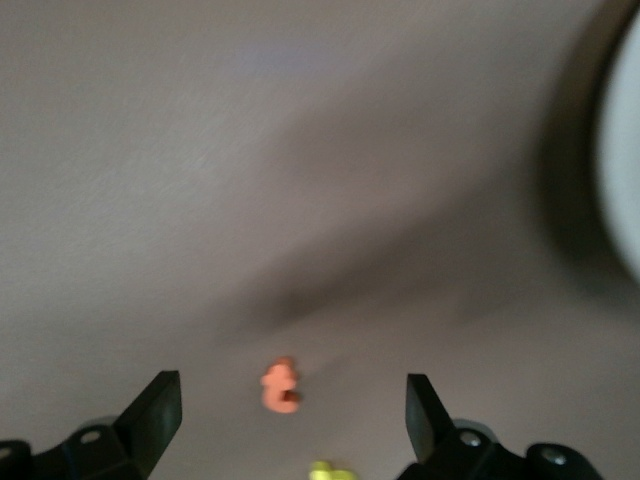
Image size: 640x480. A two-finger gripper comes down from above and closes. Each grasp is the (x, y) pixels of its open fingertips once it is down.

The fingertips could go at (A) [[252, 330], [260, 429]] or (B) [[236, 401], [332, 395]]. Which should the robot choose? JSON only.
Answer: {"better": "B", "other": "slips"}

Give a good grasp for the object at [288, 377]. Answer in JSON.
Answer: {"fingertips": [[249, 383], [316, 382]]}

